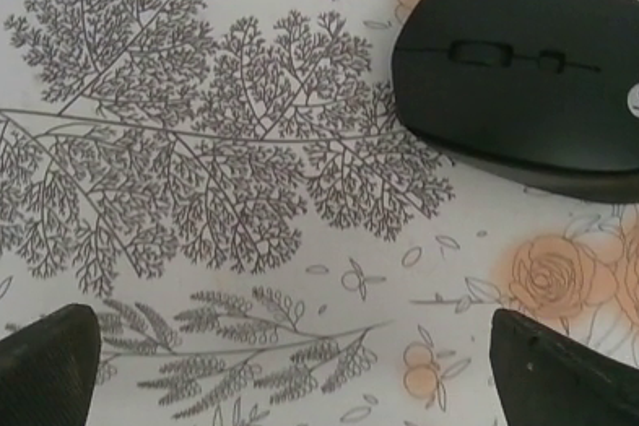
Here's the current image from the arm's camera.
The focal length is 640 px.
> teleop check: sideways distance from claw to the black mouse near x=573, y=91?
3.0 inches right
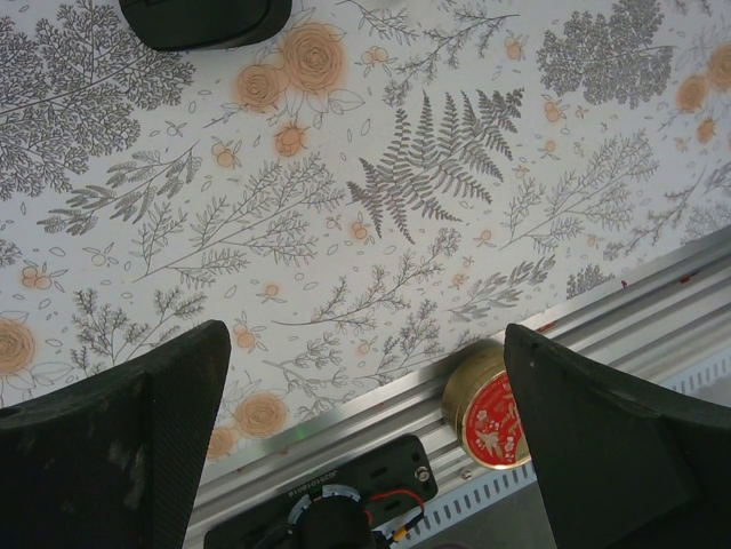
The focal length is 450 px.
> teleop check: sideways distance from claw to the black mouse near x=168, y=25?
4.5 inches left
